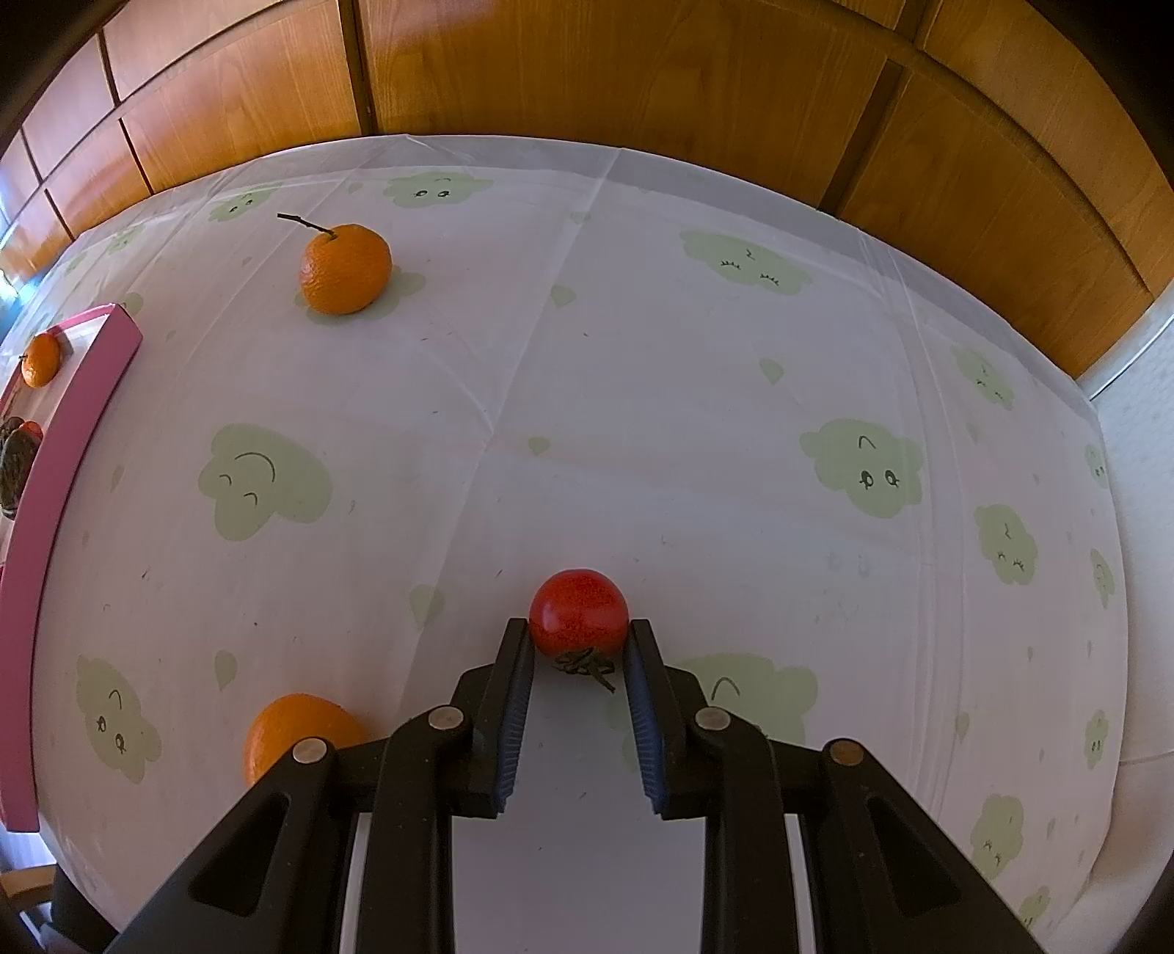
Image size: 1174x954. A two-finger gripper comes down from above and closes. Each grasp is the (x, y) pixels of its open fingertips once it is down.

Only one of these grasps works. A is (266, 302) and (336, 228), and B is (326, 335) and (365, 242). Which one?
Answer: B

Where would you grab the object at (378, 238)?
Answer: [[285, 315], [416, 253]]

